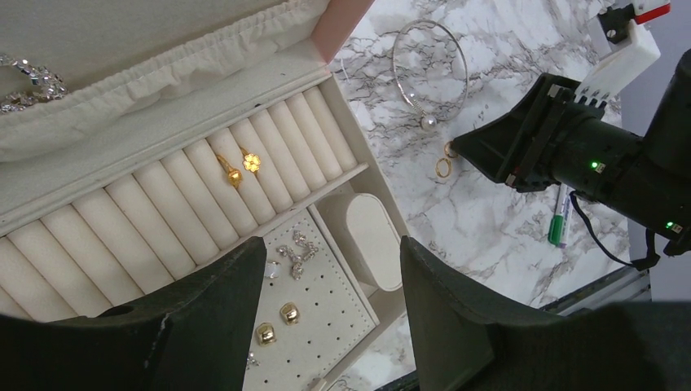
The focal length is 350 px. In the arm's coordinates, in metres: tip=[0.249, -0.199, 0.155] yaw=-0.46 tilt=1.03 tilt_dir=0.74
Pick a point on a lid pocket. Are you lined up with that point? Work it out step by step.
Lid pocket: at (122, 95)
Where the gripper would land if it went straight down: (274, 237)
Gap right in the image ≈ -0.077 m
Gap up in the image ≈ 0.057 m
Image right, in the arm's axes = (cos(yaw), sin(yaw)) = (cos(-0.46), sin(-0.46)) = (0.896, -0.444)
Image up, in the arm's axes = (-sin(yaw), cos(yaw)) = (0.444, 0.896)
Move = gap right × image right + gap up × image up = -0.077 × (0.896, -0.444) + 0.057 × (0.444, 0.896) = (-0.044, 0.085) m
Target = tip + move = (0.249, -0.199) + (-0.044, 0.085) = (0.205, -0.114) m
Length of the move = √((-0.044)² + 0.085²) = 0.096 m
Lined up (within 0.02 m)? 0.096 ≥ 0.02, so no
